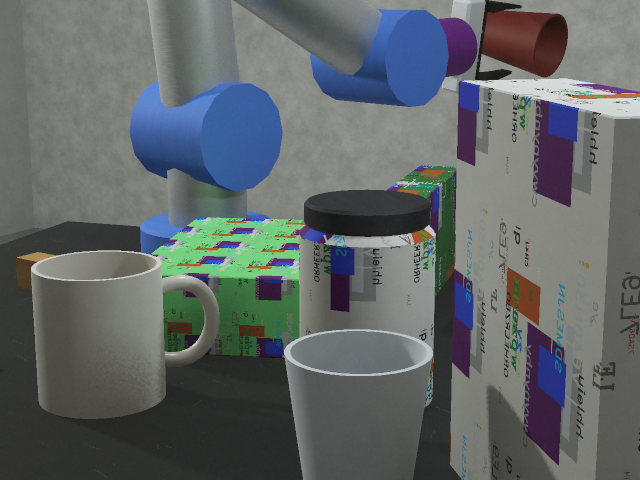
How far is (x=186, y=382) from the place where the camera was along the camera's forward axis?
75.7cm

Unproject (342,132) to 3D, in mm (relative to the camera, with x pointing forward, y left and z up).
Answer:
(3549, -71, 339)

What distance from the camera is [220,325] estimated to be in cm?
80.6

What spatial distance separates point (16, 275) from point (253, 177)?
0.780 ft

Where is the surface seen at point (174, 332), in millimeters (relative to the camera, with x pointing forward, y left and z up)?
(813, 105, -67)

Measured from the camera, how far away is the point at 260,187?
3738mm

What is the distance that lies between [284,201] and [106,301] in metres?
3.029

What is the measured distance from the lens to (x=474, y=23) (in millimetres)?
1310

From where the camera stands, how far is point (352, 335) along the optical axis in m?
0.591

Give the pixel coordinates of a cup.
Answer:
(521, 37)

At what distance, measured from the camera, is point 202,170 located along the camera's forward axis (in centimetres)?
103.5

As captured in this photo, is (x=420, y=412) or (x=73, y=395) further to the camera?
(x=73, y=395)

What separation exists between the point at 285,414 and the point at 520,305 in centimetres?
23.4

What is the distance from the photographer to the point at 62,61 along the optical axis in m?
4.046

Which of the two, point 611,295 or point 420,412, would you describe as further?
point 420,412

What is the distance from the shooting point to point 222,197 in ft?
3.505

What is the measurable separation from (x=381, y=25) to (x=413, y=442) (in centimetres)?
68.5

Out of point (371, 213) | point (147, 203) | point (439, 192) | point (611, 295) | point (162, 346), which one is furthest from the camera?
point (147, 203)
